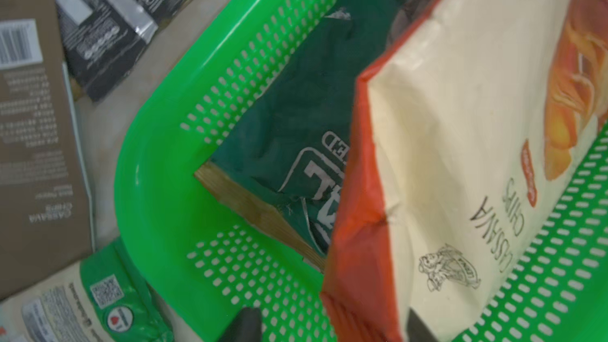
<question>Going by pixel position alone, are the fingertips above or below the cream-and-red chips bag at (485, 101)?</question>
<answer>Below.</answer>
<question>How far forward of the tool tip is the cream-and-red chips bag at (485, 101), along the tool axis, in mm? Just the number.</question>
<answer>38</answer>
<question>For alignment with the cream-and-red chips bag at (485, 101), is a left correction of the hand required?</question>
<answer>Nope.</answer>
